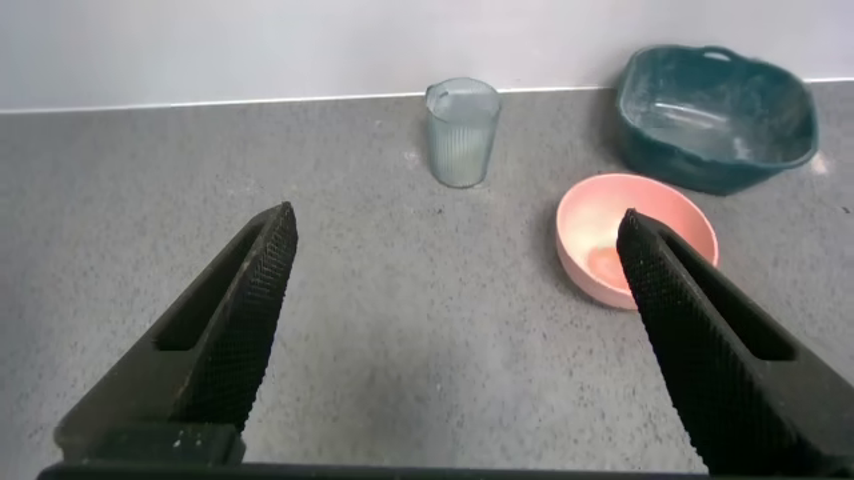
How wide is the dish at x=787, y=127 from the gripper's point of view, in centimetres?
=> 21.7 cm
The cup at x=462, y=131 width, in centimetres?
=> 7.5 cm
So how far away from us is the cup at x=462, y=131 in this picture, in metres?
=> 0.465 m
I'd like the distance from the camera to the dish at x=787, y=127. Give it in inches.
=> 20.0 in
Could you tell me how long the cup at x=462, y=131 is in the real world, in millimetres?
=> 129 mm
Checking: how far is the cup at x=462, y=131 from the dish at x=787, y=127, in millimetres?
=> 395 mm
